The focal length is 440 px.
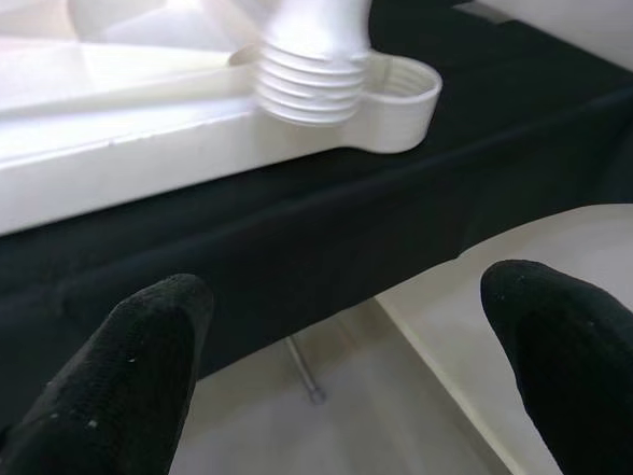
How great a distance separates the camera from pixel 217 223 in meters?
0.206

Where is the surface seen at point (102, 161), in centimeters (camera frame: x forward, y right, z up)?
(18.4, -8.9, 3.2)

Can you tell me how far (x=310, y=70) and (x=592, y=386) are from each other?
0.504 feet

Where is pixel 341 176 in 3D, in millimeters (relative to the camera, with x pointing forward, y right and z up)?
(239, 14, 33)

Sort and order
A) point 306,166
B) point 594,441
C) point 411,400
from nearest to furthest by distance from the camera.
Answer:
point 594,441 → point 306,166 → point 411,400

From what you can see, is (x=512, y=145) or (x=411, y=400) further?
(x=411, y=400)

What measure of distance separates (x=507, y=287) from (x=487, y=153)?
207 millimetres

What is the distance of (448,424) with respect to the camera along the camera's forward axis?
0.846m

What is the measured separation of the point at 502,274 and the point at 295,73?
12.4 cm

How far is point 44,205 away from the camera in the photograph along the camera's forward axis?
0.608 ft

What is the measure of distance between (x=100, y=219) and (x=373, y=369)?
0.795 metres

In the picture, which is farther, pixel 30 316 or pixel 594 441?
pixel 30 316

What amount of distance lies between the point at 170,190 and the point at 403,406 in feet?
2.579

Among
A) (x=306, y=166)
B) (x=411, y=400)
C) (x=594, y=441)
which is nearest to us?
(x=594, y=441)

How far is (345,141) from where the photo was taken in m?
0.249

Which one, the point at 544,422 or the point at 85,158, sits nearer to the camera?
the point at 544,422

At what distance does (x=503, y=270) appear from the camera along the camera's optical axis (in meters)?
0.094

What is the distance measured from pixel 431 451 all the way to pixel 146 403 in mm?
889

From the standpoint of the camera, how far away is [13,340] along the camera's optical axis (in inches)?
7.04

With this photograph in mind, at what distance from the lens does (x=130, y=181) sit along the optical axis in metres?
0.199

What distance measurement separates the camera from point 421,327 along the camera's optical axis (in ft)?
2.714

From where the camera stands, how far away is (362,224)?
9.57 inches

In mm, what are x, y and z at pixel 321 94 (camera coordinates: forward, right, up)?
(185, 2, 61)
